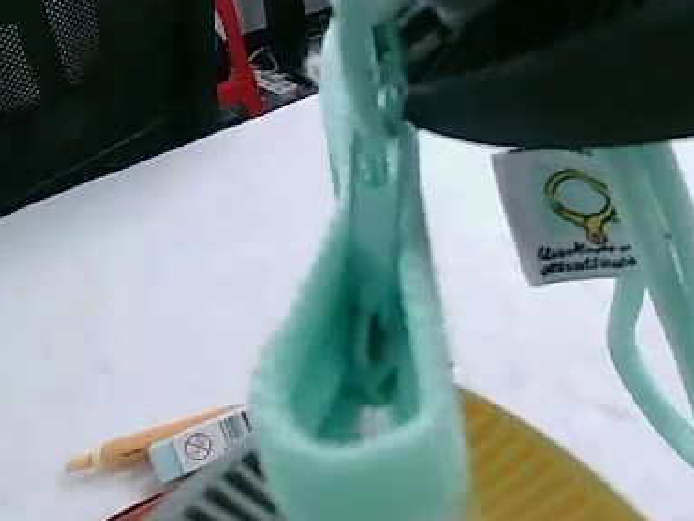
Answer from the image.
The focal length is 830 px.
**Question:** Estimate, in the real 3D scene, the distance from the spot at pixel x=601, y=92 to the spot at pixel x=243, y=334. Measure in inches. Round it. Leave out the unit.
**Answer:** 13

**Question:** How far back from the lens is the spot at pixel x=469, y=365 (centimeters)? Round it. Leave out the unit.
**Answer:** 36

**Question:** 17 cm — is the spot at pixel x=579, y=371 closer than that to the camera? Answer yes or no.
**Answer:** no

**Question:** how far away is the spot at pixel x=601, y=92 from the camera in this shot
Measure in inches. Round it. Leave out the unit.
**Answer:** 3

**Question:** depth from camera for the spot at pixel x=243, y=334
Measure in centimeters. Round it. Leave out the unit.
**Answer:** 40

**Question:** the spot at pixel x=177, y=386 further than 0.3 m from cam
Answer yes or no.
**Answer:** yes

